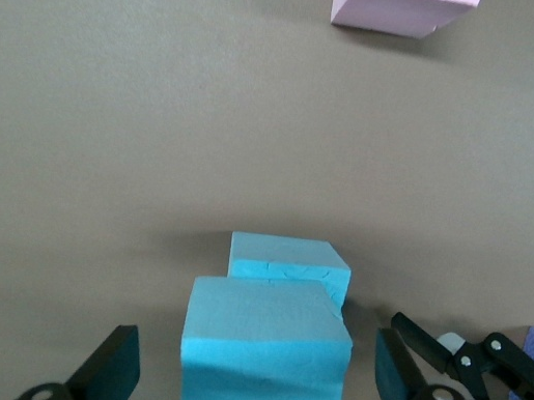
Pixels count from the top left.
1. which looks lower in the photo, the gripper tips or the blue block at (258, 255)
the gripper tips
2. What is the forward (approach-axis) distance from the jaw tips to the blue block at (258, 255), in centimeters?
3cm
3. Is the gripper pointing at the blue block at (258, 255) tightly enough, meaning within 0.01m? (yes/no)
no
